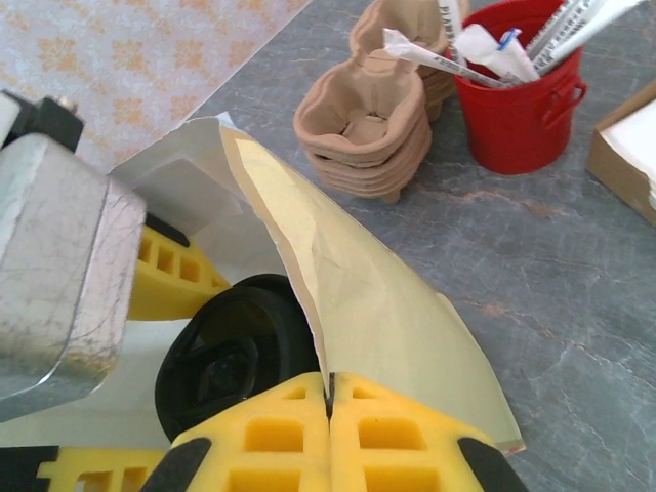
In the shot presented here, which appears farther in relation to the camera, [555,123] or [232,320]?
[555,123]

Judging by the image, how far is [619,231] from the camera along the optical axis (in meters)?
0.322

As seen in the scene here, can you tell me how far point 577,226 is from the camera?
1.106 feet

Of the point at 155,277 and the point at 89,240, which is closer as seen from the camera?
the point at 89,240

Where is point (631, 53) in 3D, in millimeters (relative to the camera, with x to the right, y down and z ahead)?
(286, -180, 379)

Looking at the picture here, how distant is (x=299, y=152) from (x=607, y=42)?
34.6 cm

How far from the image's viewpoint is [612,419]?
0.276 m

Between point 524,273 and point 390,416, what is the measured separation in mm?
309

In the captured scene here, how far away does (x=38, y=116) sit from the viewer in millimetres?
75

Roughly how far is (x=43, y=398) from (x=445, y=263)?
345 millimetres

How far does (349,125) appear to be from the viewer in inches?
15.32

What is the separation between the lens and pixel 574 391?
292 mm

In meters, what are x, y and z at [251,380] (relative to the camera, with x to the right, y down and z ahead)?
(-0.029, 0.050, 0.145)

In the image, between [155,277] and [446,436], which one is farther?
[155,277]

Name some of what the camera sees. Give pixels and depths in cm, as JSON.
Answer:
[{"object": "cardboard box", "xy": [625, 154], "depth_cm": 29.3}, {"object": "black lid", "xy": [237, 359], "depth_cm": 16.2}]

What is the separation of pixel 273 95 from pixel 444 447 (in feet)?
1.924

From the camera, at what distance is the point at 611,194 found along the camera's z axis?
13.20 inches

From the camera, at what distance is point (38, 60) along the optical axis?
1.871ft
